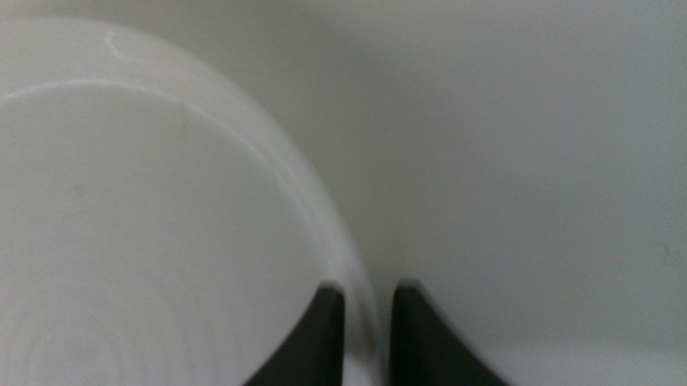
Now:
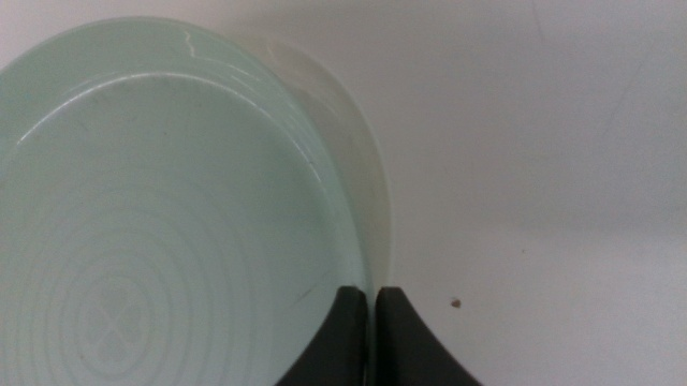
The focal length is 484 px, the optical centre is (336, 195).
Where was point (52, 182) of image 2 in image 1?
out of view
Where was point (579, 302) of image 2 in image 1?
out of view
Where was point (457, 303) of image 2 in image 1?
out of view
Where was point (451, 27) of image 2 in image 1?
out of view
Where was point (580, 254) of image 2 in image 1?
out of view
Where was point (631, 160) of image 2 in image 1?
out of view
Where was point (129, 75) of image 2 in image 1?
out of view
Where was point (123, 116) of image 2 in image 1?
out of view
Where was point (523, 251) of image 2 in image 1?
out of view
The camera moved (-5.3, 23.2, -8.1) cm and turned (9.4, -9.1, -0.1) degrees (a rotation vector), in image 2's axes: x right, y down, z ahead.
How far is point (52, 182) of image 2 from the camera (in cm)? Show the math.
Same point in image 1: out of view, so can't triangulate
Depth ~ 17.8 cm
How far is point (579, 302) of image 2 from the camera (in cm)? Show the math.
Same point in image 1: out of view, so can't triangulate
Depth ~ 14.6 cm
